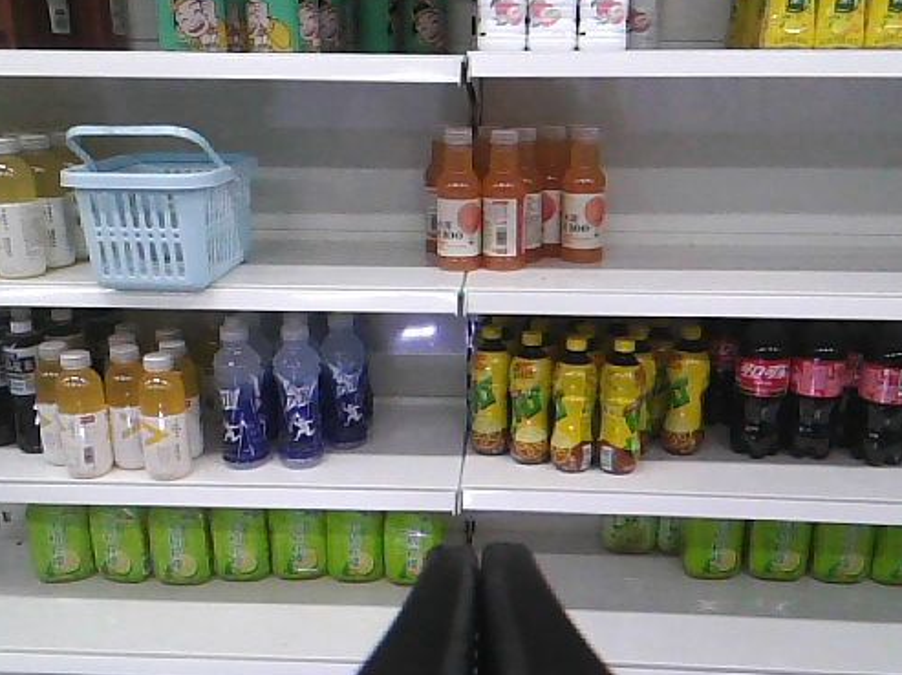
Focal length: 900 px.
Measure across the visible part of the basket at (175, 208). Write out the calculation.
Actual size ≈ 24.0 cm
Opposite edges: (79, 208), (249, 208)
Apparent size = 249 − 79 = 170 px
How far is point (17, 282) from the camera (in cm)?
124.0
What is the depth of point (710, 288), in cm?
121.6
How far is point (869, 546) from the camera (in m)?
1.497
